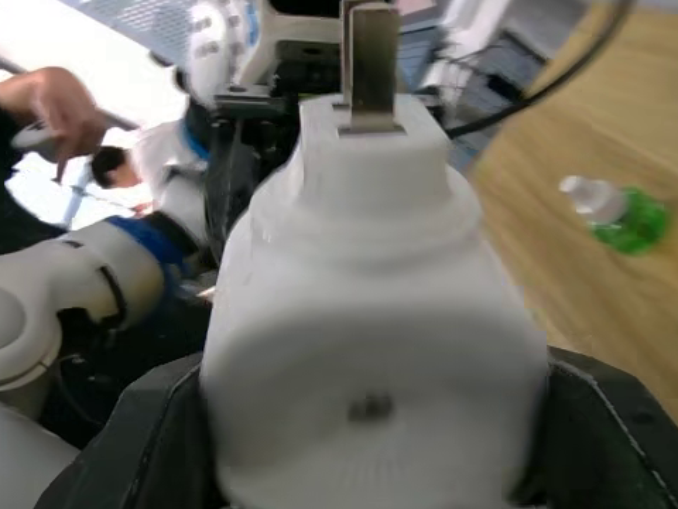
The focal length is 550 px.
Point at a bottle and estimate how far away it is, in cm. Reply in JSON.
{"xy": [629, 222], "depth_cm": 40.2}
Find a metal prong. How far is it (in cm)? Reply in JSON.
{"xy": [375, 21], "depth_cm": 7.8}
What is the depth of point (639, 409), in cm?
7.0
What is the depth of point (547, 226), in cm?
54.3
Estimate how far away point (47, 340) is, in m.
0.28
